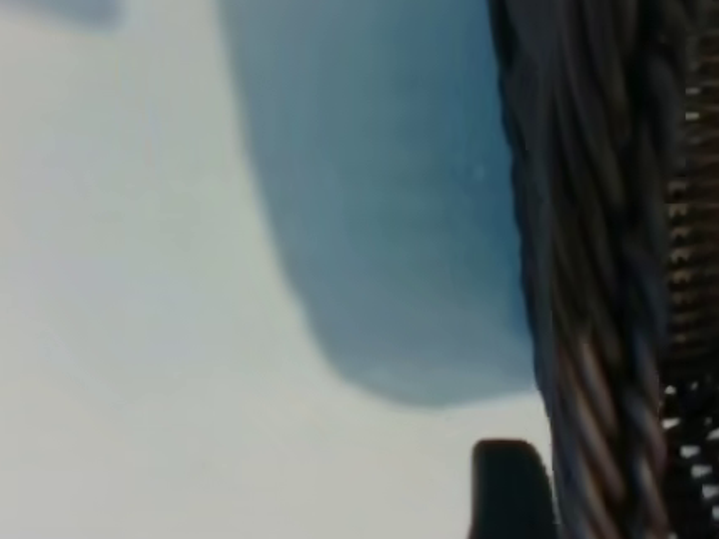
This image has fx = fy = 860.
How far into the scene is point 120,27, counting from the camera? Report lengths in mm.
172mm.
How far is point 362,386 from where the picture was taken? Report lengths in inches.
8.9in.
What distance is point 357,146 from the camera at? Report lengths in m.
0.195m.
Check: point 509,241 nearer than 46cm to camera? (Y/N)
Y.
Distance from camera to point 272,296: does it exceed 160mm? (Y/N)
Y.
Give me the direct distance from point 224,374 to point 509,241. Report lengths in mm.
78mm.
